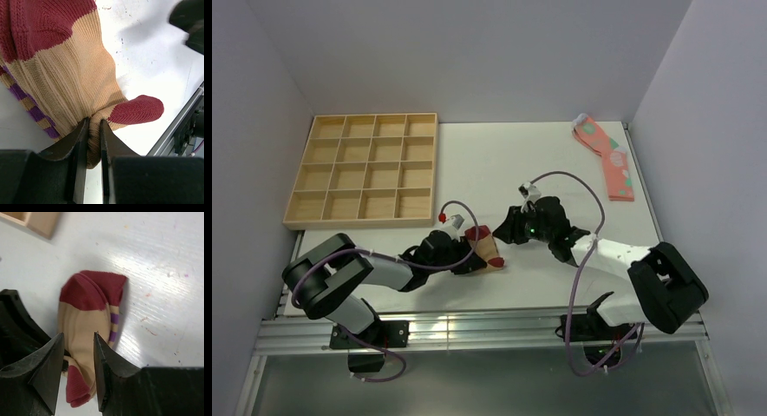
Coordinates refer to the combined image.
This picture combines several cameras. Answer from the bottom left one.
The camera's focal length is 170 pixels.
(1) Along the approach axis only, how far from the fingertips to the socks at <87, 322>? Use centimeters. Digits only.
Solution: 5.4
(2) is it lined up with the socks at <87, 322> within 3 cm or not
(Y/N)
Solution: N
